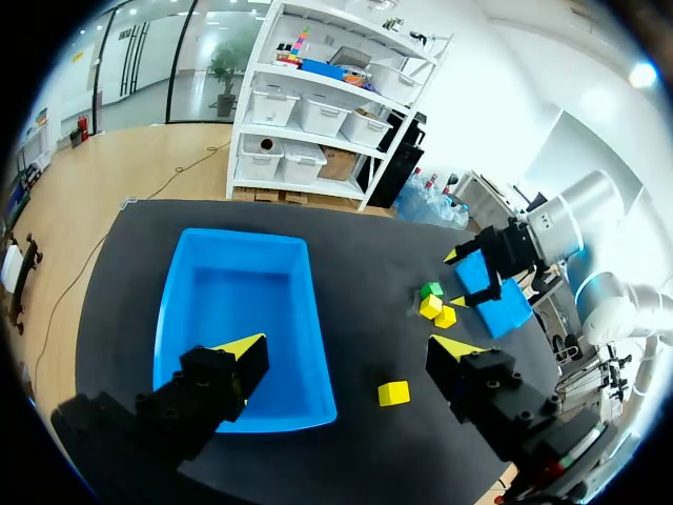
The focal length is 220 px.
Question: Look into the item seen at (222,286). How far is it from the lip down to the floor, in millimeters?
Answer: 68

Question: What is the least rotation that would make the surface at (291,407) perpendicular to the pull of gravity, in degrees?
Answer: 2

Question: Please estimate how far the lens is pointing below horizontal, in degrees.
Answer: 43

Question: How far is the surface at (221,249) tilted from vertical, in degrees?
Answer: 1

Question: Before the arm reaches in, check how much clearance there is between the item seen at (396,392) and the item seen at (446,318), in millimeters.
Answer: 155

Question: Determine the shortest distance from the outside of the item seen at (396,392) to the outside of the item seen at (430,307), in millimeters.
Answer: 153

